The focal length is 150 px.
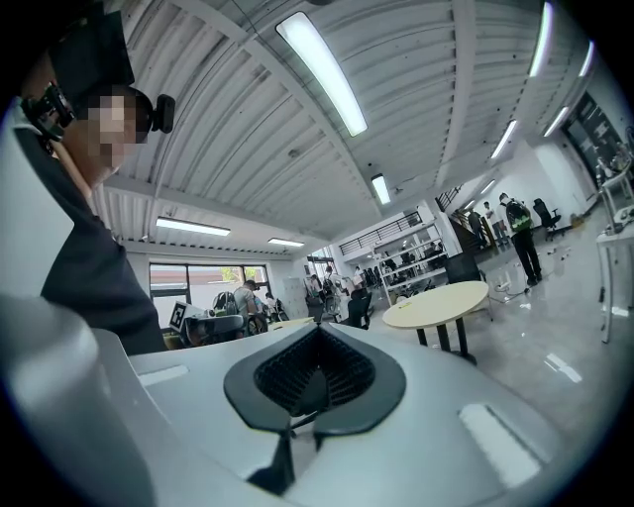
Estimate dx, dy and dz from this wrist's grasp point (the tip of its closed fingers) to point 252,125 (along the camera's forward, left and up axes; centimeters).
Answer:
(110.0, 68.5, 135.4)

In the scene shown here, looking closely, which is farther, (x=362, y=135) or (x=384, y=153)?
(x=384, y=153)

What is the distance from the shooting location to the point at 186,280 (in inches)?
115.58

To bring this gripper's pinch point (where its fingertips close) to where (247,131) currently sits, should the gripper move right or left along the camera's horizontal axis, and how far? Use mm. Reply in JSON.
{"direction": "left", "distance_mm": 753}

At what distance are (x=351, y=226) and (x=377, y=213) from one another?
101.3cm

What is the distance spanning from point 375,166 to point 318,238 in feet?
8.73

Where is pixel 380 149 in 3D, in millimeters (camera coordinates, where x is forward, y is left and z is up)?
(2018, -991, 1618)

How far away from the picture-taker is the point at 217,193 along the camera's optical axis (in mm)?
1916

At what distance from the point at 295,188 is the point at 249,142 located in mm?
1151

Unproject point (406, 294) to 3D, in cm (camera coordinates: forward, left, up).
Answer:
(341.0, -224.0, -113.1)

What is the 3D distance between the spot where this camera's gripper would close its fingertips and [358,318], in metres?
2.45

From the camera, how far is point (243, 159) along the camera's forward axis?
1579 mm

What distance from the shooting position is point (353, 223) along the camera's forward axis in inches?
185.26

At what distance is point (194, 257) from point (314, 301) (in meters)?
3.16

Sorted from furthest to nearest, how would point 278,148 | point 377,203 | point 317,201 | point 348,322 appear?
point 377,203
point 317,201
point 348,322
point 278,148

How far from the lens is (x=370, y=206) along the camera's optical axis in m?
3.93

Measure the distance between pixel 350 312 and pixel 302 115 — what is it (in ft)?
8.80

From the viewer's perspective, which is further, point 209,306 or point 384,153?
point 209,306

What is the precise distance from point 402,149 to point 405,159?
1.215ft

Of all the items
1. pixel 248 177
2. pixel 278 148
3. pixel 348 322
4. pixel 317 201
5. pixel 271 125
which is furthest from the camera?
pixel 317 201

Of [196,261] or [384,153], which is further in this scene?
[196,261]

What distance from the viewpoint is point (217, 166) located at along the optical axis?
4.941 feet

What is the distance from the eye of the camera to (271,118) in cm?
121.0

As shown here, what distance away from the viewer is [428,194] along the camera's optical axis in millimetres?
3706

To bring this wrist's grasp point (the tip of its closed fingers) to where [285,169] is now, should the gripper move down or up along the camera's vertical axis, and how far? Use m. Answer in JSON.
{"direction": "up", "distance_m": 1.205}

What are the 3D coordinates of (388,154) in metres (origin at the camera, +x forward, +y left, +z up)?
(2.176, -1.204, 1.640)

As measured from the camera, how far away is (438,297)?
1.21 meters
